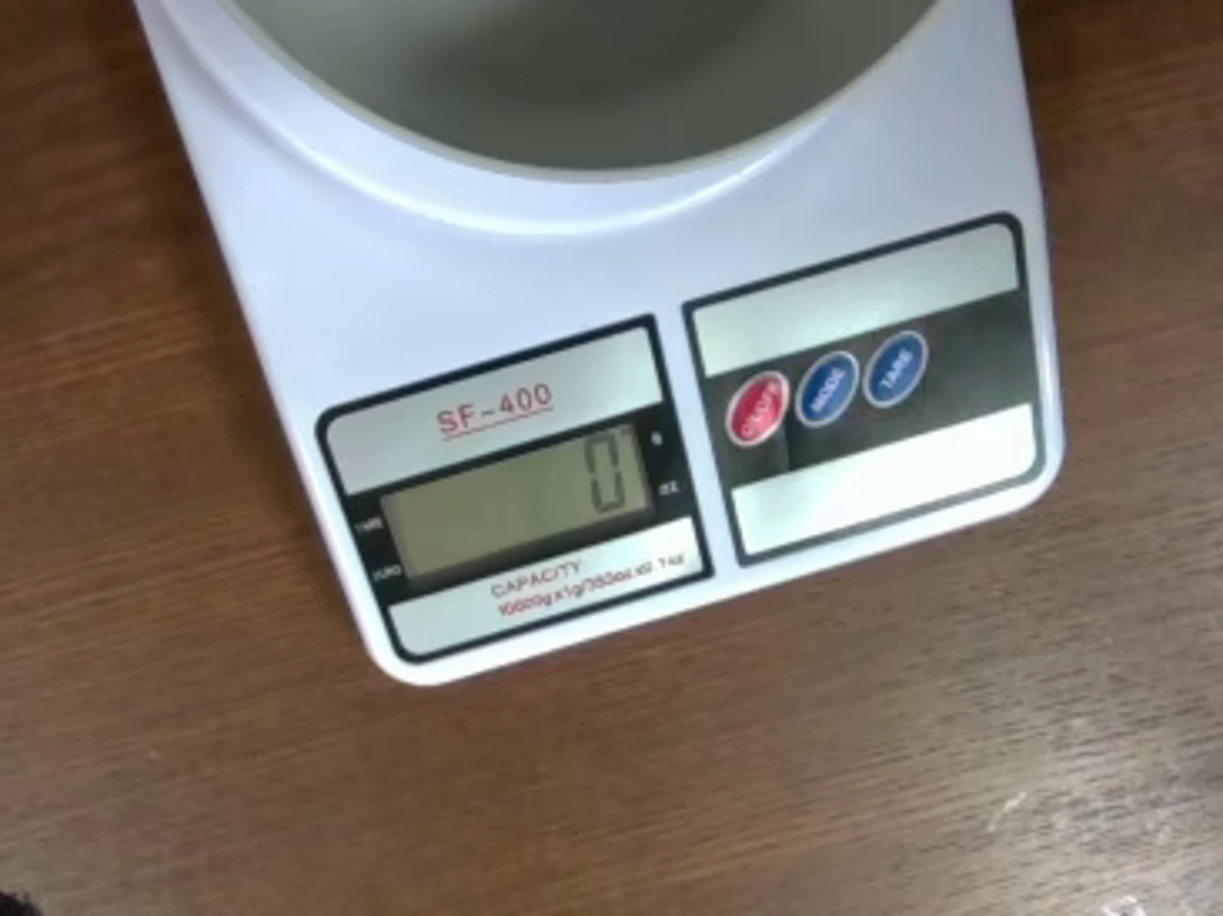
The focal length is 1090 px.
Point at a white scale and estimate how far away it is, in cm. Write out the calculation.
Position in the image: (656, 389)
Edges: (257, 346), (1026, 117)
Apparent span = √((1026 − 257)² + (346 − 117)²) = 802 px
True span ≈ 15.2 cm
Distance = focal length × true span ÷ apparent span = 1090 × 15.2 ÷ 802 = 20.7 cm
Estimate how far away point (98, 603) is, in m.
0.234
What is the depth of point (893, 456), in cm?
22.5
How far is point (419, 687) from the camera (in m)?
0.245
